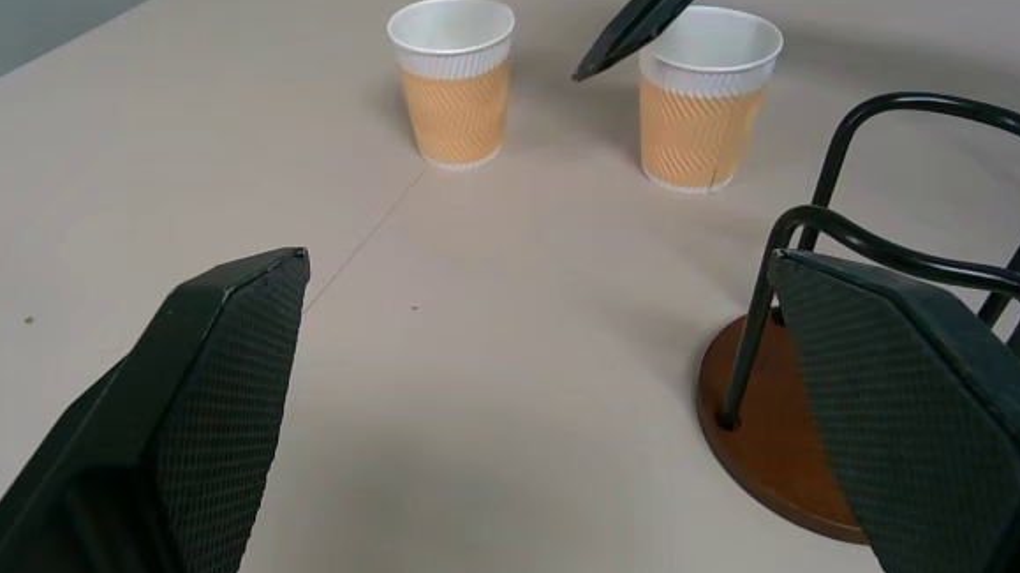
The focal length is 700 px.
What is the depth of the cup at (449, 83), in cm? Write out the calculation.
True size ≈ 6.0 cm
Edge pixels: (404, 83), (510, 83)
Size in pixels = 510 − 404 = 106 px
Depth = focal length × true size / size in pixels = 700 × 6.0 / 106 = 39.6 cm
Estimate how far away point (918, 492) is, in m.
0.07
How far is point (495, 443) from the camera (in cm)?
28.1
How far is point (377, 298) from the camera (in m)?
0.35
